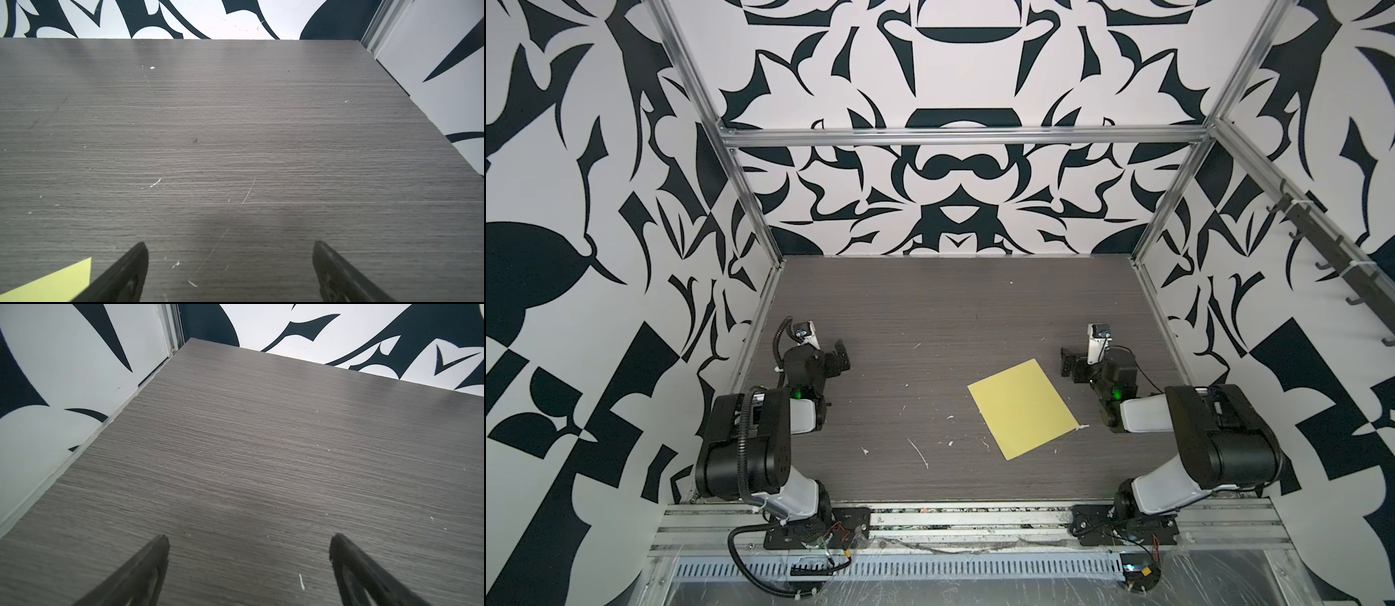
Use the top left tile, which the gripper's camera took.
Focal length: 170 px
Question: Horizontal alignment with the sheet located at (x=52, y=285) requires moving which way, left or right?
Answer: Measured against the claw, the sheet located at (x=52, y=285) lies left.

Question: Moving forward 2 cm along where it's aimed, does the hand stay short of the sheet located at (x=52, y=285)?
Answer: Nope

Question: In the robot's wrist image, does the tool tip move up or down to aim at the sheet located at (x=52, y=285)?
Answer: In this camera frame, the fingers aim at the sheet located at (x=52, y=285) once they move down.

